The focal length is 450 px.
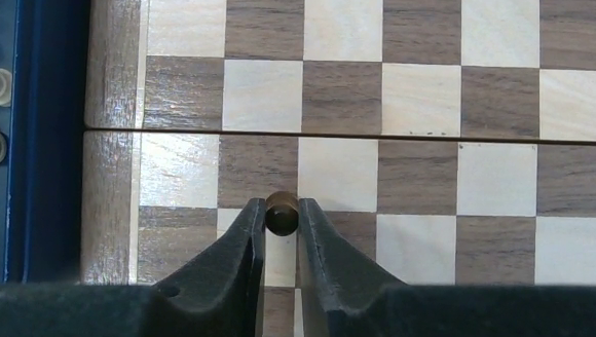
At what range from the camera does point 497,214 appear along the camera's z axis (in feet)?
0.567

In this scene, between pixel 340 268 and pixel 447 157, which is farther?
pixel 447 157

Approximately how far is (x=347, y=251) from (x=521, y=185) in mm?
107

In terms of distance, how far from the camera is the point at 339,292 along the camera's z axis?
0.241 feet

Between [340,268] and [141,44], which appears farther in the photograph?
[141,44]

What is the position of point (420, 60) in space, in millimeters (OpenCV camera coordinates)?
(48, -42, 173)

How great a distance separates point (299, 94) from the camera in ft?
0.567

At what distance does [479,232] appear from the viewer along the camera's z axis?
17.3 cm

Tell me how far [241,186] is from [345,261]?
88mm

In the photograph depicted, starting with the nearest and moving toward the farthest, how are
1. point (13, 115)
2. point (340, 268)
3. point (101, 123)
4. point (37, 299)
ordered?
point (37, 299), point (340, 268), point (13, 115), point (101, 123)

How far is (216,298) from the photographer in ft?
0.223

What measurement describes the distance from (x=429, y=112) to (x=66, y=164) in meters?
0.138

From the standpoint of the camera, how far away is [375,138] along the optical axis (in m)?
0.173

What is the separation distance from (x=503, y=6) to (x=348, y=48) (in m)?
0.063

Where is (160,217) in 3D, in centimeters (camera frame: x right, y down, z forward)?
(-5.3, 1.9, 17.2)

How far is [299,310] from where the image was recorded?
17.2 cm

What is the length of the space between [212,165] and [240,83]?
3.4cm

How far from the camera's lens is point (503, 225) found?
0.173 meters

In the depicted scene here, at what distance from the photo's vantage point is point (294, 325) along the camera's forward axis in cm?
17.2

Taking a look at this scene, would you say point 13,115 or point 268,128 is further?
point 268,128

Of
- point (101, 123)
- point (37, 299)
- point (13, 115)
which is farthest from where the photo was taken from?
point (101, 123)

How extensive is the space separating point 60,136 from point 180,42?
0.057 meters

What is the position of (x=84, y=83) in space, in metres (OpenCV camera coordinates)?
(-0.084, -0.033, 0.173)
